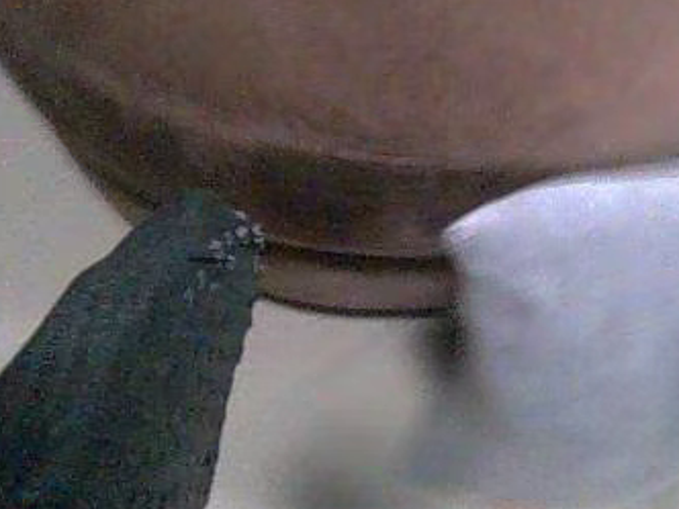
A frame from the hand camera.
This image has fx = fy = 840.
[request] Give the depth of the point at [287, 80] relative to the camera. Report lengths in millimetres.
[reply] Roughly 452 millimetres.
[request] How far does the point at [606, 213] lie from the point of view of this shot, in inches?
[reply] Roughly 16.1 inches.
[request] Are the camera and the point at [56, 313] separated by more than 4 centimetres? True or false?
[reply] True.
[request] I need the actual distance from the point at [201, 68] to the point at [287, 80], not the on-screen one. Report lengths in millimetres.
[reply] Roughly 48 millimetres.
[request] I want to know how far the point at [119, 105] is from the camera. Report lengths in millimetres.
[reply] Roughly 483 millimetres.
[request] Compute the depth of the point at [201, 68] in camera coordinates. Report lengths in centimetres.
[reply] Roughly 46.1 centimetres.
